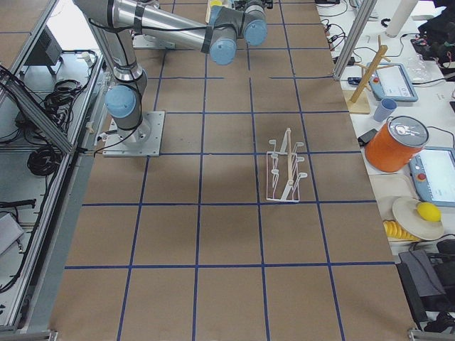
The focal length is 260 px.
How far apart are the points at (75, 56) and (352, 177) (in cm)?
262.7
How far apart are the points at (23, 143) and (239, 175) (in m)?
1.826
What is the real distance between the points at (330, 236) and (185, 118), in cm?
83.1
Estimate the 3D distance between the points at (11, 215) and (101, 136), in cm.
102.0
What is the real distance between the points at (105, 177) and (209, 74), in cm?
75.9
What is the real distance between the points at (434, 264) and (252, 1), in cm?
114.5
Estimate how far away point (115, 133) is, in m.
1.205
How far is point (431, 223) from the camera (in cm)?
105.6
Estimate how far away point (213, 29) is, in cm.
77.1
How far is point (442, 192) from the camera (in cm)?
113.2
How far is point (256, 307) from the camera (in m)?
0.876
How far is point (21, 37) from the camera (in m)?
1.555
